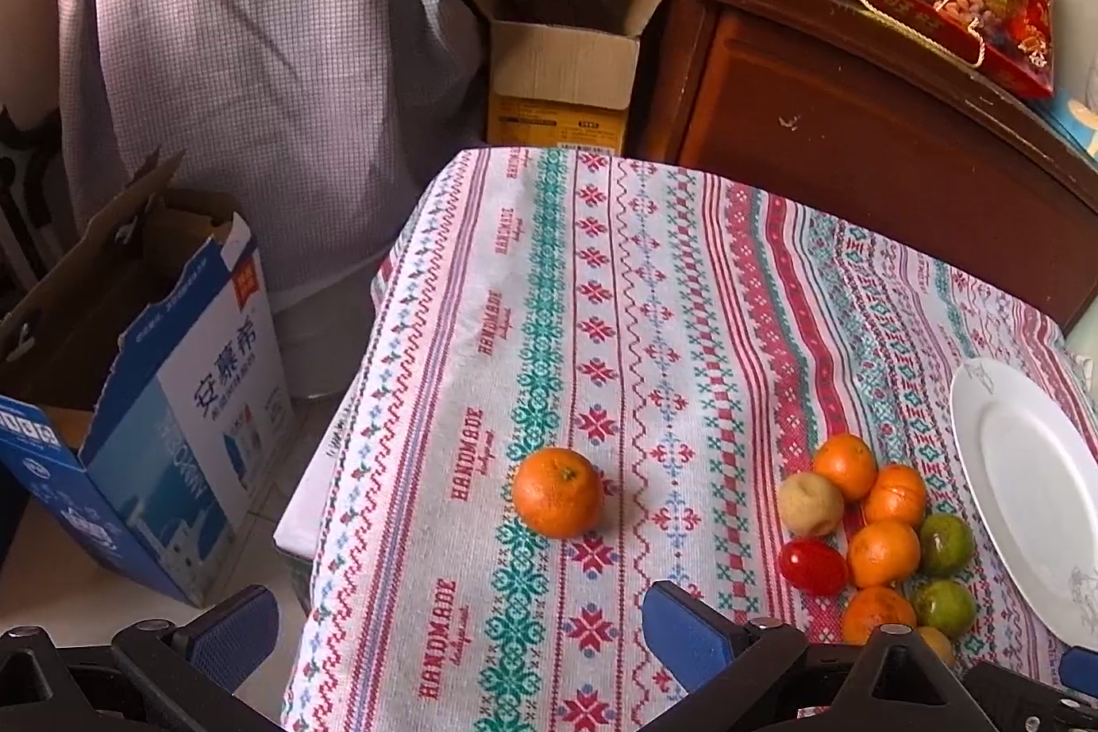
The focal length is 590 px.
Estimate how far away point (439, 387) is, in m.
0.235
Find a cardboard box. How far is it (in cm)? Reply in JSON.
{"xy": [559, 82], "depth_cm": 43.0}
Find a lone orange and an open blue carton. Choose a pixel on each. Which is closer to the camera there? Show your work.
Lone orange: pixel (556, 491), depth ≈ 18.9 cm
Open blue carton: pixel (146, 408), depth ≈ 35.2 cm
Comparison: 18.9 < 35.2
Closer: lone orange
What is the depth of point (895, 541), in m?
0.183
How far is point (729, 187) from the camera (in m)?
0.326
